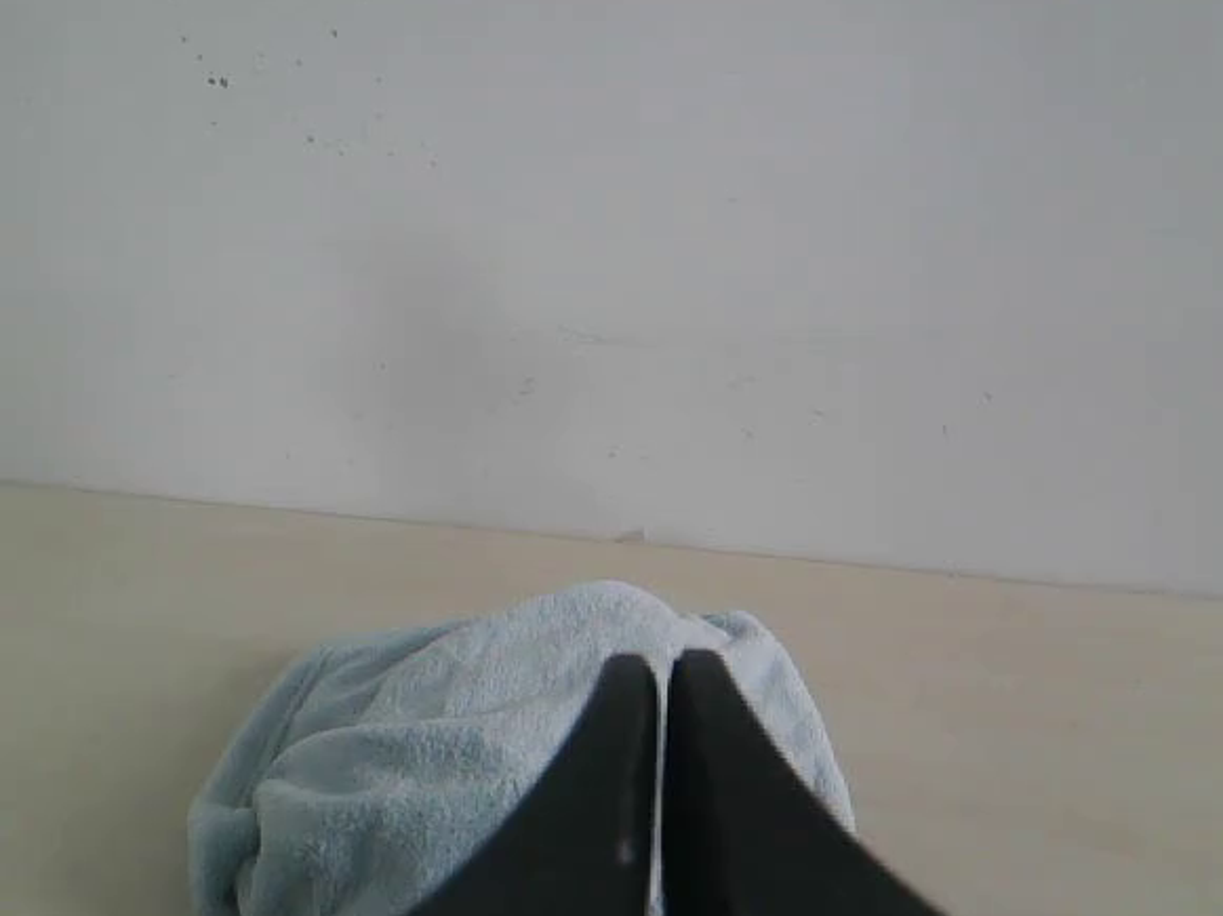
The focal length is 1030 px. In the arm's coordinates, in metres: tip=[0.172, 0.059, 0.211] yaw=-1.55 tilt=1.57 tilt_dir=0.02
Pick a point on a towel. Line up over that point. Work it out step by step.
Towel: at (424, 778)
Spot straight below the gripper: below the image
Offset right in the image ≈ -0.080 m
Offset up in the image ≈ 0.173 m
Image right, in the arm's axes = (cos(yaw), sin(yaw)) = (cos(-1.55), sin(-1.55)) = (0.021, -1.000)
Image up, in the arm's axes = (-sin(yaw), cos(yaw)) = (1.000, 0.021)
Move = offset right × image right + offset up × image up = -0.080 × (0.021, -1.000) + 0.173 × (1.000, 0.021) = (0.171, 0.084) m
Goal = tip + move = (0.172, 0.059) + (0.171, 0.084) = (0.343, 0.143) m
Distance to move = √(0.171² + 0.084²) = 0.191 m
Lined up already (within 0.02 m)? 0.191 ≥ 0.02, so no
